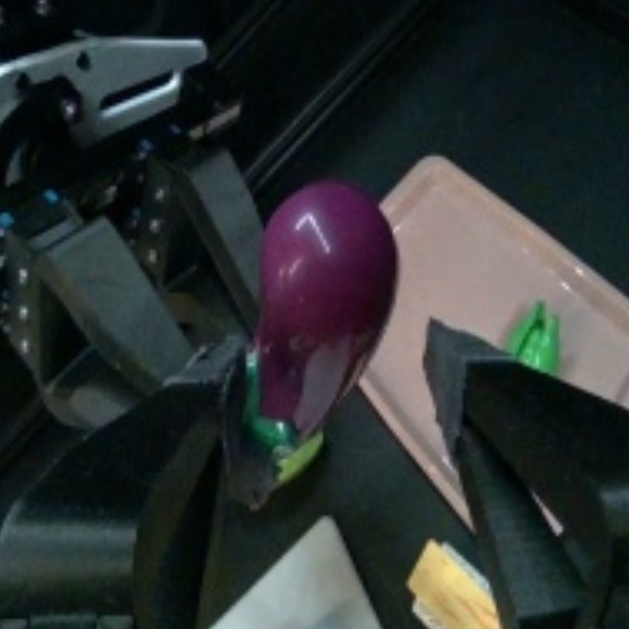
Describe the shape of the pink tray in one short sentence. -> It is a flat rectangle with rounded corners and a raised rim.
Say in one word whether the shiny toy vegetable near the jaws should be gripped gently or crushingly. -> Gently
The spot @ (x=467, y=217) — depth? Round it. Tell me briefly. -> The spot @ (x=467, y=217) sits 40 centimetres from the camera.
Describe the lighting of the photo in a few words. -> Dim, with small glossy highlights.
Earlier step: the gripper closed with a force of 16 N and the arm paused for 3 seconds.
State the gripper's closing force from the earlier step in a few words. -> 16 N
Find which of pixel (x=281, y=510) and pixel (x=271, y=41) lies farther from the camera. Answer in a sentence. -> Comparing pixel (x=271, y=41) and pixel (x=281, y=510), the more distant object is pixel (x=271, y=41).
